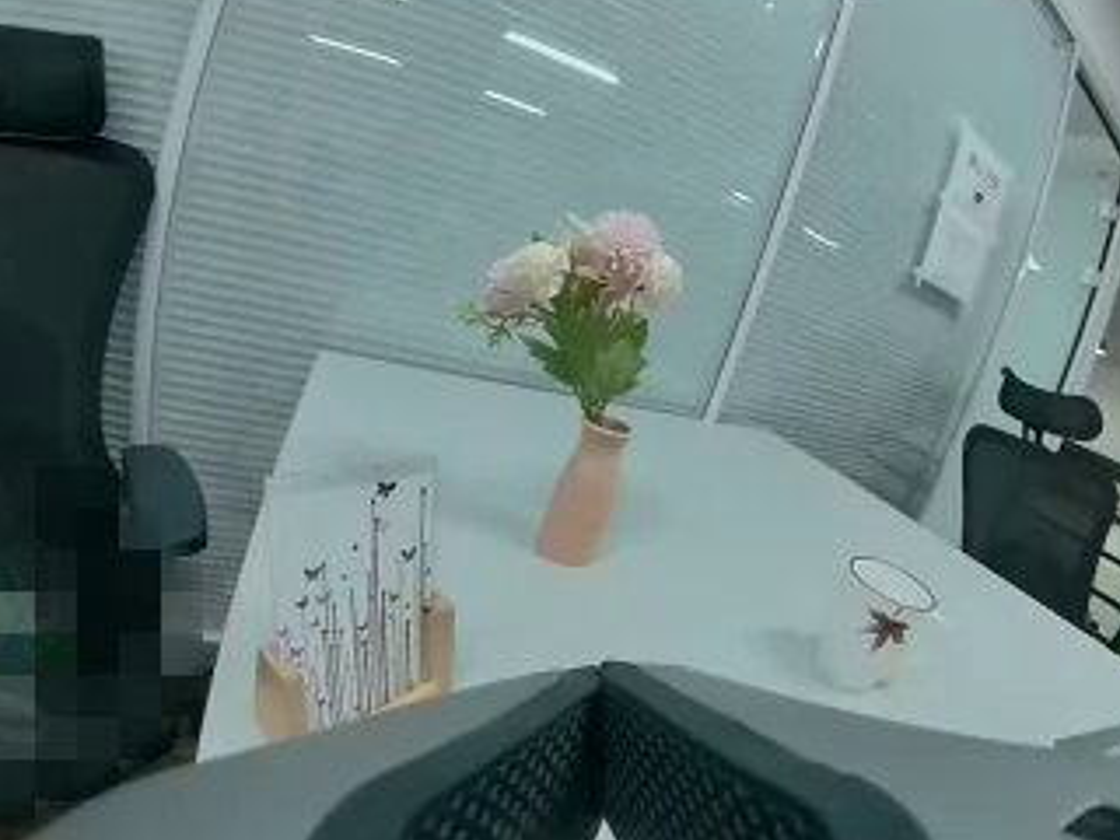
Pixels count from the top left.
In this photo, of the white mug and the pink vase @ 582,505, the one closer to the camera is the white mug.
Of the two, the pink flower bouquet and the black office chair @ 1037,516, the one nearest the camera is the pink flower bouquet.
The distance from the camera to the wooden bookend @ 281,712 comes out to 19 cm.
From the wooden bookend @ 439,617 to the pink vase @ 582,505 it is 20 cm.
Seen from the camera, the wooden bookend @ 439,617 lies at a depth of 27 cm.
